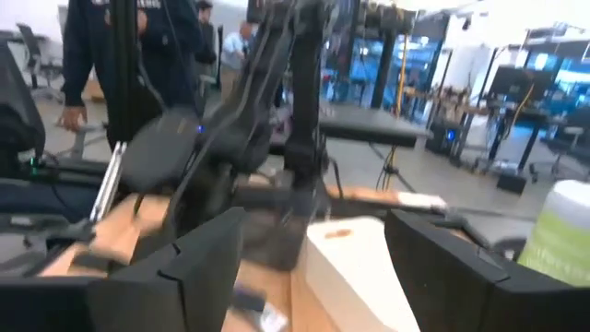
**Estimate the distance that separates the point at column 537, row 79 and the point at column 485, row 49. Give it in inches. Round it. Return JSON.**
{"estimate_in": 30}

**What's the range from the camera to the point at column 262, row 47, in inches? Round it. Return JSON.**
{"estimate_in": 15}

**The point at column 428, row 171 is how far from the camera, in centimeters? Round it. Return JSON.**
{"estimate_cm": 400}

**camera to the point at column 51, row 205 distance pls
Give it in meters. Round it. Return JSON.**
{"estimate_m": 0.56}

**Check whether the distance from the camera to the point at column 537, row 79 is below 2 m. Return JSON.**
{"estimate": false}

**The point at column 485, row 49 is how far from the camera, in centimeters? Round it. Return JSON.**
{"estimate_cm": 392}

